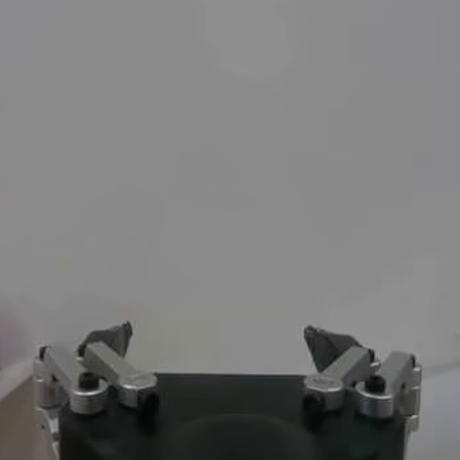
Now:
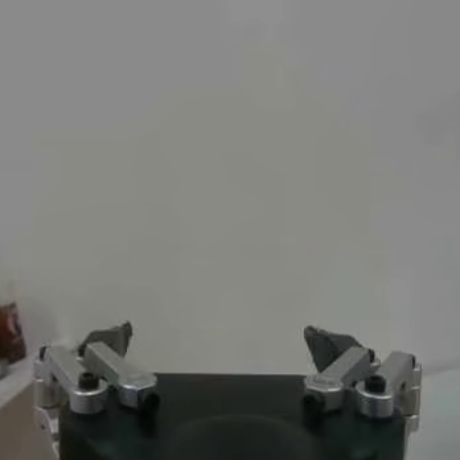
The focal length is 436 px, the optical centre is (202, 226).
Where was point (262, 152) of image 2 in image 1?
[237, 164]
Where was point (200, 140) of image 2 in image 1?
[175, 152]
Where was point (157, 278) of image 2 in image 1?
[133, 289]
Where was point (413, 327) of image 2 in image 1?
[385, 336]
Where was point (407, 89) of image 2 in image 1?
[378, 103]
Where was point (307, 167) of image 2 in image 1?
[281, 178]
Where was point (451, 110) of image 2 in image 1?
[420, 124]
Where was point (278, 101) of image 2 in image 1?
[252, 113]
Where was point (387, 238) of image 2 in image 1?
[360, 249]
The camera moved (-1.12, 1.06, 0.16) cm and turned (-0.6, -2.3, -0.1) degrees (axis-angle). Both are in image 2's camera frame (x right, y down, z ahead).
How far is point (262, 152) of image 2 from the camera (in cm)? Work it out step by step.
Match in image 1: (237, 164)
Lens distortion: small
With the camera's turn undone = (237, 164) rotated by (0.6, 2.3, 0.1) degrees = (255, 159)
Parallax in x = 255 − 262 = -7 px, too small to triangulate
Depth ≈ 66.4 cm
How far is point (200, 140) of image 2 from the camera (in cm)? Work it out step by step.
Match in image 1: (175, 152)
Lens distortion: small
With the camera's turn undone = (175, 152) rotated by (0.6, 2.3, 0.1) degrees = (193, 147)
Parallax in x = 193 − 200 = -7 px, too small to triangulate
Depth ≈ 67.6 cm
